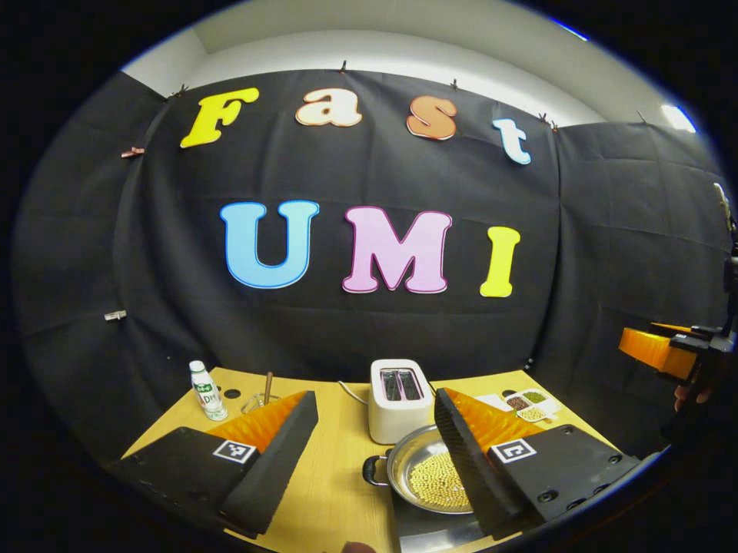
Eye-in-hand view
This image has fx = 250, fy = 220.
Can you tell if pixel (492, 286) is closer to the camera than the green label at (208, 392)? True or false? -> false
distance camera pixel (410, 401) -> It's 0.438 m away.
What's the depth of pixel (244, 309) in this frame? -> I'd say 0.778 m.
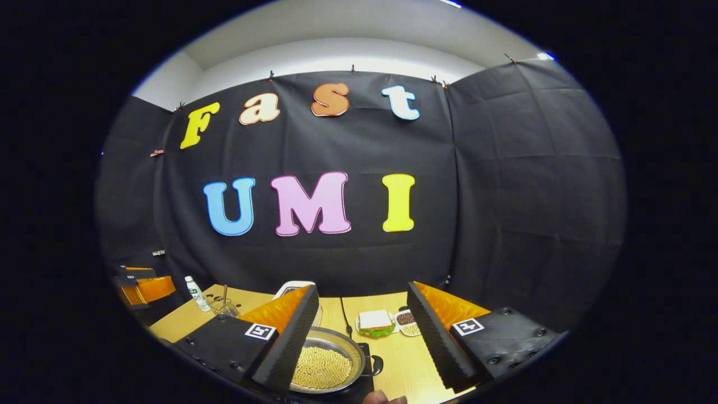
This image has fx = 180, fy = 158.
Can you tell if pixel (510, 165) is closer to the camera than pixel (230, 212)? True or false? -> true
distance camera pixel (473, 240) -> It's 0.815 m away.
What's the depth of pixel (262, 299) in this frame? -> I'd say 0.667 m.
